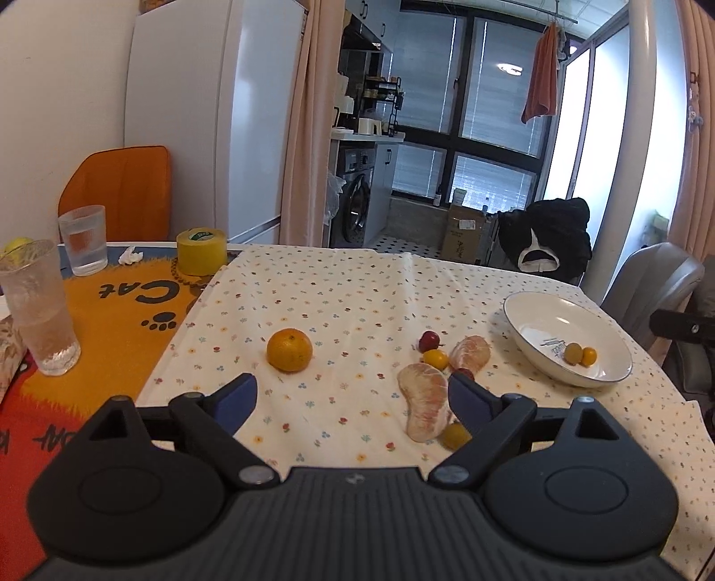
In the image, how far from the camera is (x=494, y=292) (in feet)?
1.765

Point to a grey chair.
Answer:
(657, 286)

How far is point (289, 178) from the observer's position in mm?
1185

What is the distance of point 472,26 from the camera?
201.0 centimetres

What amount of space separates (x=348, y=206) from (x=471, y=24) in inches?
83.47

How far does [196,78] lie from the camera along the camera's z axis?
0.751 metres

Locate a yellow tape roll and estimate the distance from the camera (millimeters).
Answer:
(200, 251), 441 millimeters

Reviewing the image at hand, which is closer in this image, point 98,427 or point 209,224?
point 98,427

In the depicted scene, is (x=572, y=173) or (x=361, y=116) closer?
(x=572, y=173)

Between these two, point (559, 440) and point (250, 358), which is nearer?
point (559, 440)

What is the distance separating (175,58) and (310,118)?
56.3 centimetres

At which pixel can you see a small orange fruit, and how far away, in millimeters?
(589, 356), 353 millimeters

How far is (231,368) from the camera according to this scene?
0.299 meters

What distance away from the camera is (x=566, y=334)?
1.386 ft

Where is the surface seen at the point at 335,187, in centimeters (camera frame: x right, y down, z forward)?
(-8.9, -53.3, 152.7)

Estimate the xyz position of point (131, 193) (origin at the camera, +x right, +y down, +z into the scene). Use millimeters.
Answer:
(-701, -330, 836)

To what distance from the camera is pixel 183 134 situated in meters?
0.841

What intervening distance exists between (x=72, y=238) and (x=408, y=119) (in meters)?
2.863

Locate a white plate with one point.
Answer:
(527,313)

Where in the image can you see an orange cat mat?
(112,313)

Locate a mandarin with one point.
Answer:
(289, 350)

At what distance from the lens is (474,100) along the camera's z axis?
2.344m

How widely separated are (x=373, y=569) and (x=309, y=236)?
1.384 metres
